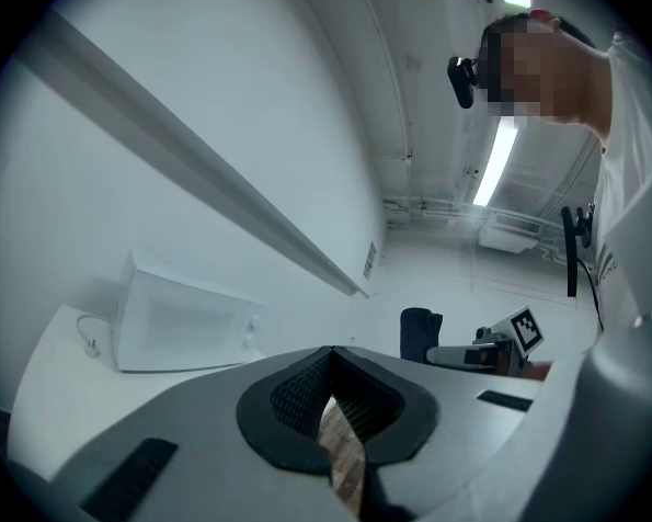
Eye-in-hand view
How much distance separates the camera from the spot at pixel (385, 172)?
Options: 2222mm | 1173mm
2222mm
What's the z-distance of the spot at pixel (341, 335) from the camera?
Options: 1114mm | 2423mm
2423mm
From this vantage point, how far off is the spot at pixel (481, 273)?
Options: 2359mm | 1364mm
2359mm
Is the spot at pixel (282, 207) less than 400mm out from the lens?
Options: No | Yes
No
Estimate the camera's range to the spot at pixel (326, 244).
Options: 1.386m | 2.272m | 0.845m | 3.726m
1.386m
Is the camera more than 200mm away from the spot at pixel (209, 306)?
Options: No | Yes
Yes
